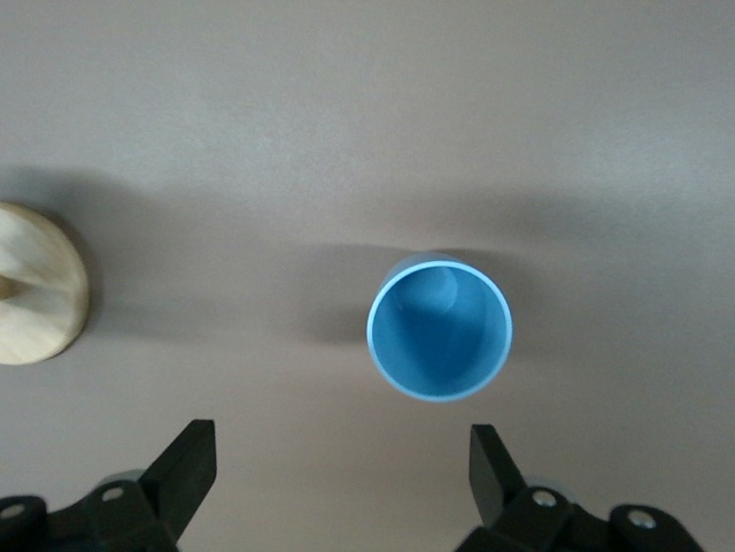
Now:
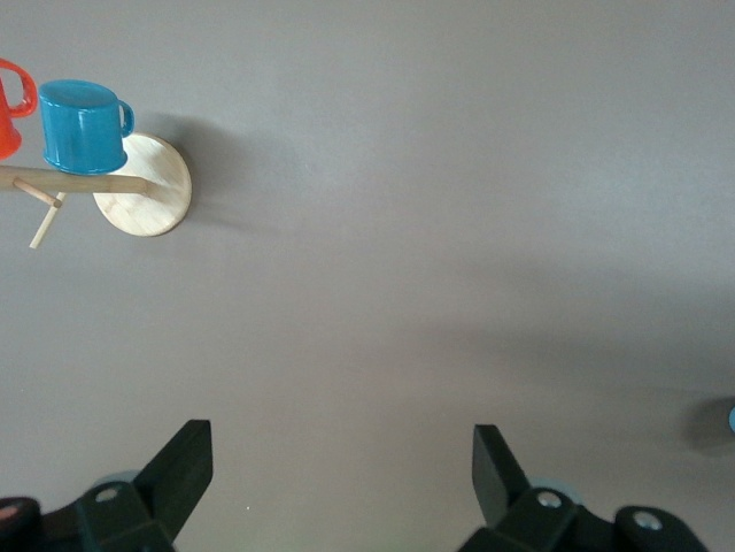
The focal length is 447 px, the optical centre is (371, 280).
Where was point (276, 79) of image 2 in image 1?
[205, 93]
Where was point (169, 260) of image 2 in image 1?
[68, 395]
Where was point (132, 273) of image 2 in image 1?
[13, 417]
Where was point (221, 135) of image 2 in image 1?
[124, 193]
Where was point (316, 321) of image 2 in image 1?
[311, 470]
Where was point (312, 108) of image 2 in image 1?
[273, 138]
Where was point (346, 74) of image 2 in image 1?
[325, 74]
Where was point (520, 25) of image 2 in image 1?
out of view
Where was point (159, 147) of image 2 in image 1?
[19, 223]
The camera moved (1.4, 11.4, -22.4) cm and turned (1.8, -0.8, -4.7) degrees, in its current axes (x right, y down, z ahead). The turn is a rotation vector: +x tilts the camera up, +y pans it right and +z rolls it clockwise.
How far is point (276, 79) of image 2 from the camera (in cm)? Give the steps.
Same point in image 1: (205, 93)
Lens distortion: small
With the camera's turn undone = (205, 93) rotated by (-1.8, 0.8, 4.7) degrees = (229, 98)
Disparity in x = 229 - 276 = -47 px
Pixels from centre = 229 - 371 = -142 px
Depth = (focal length · move right - pixels from centre · move ahead) / disparity = (447 · 1.4 - (-142) · (-22.4)) / (-47) = (625.8 - 3180.8) / (-47) = -2555 / (-47) = 54.4 cm
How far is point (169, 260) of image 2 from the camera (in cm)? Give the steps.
Same point in image 1: (68, 395)
Lens distortion: small
With the camera's turn undone = (68, 395) rotated by (-1.8, 0.8, 4.7) degrees = (66, 384)
Disparity in y = 384 - 260 = 124 px
Pixels from centre = 384 - 280 = 104 px
Depth = (focal length · move down - pixels from centre · move ahead) / disparity = (447 · 11.4 - 104 · (-22.4)) / 124 = (5095.8 - (-2329.6)) / 124 = 7425.4 / 124 = 59.9 cm
